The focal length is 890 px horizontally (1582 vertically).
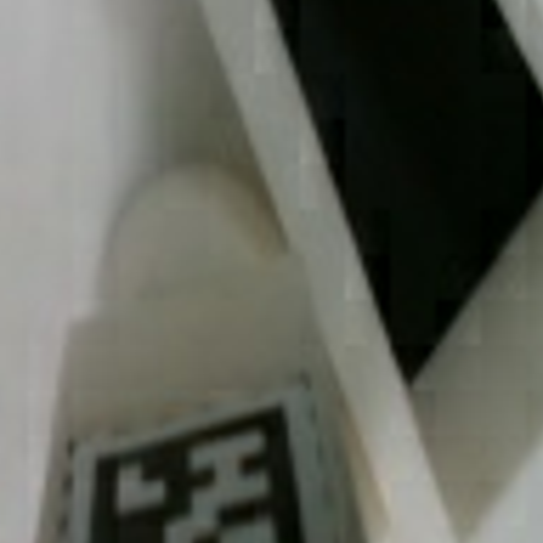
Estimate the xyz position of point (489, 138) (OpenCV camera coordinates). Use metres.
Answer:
(0.033, -0.011, 0.143)

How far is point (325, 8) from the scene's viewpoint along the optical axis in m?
0.136

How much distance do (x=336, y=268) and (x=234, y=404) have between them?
28 millimetres

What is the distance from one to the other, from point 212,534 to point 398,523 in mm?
51

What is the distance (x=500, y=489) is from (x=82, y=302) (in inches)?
2.57

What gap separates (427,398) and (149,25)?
55 mm

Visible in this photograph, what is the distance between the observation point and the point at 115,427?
0.100m

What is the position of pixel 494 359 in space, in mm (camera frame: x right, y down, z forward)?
(33, 8, 139)

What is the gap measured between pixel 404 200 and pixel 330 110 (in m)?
0.015

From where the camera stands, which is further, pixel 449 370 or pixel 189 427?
pixel 449 370

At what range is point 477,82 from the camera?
0.463 feet

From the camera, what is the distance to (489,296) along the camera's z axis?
0.476ft

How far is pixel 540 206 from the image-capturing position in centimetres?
14.4

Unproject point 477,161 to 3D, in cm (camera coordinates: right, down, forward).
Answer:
(3.2, -0.9, 14.4)

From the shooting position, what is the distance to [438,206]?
144 millimetres

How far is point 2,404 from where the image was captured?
0.471ft

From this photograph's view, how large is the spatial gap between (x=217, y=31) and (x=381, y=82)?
26mm

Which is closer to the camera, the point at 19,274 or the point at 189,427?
the point at 189,427

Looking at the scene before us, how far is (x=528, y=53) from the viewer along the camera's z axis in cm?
12.3

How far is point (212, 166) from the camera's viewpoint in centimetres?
13.9
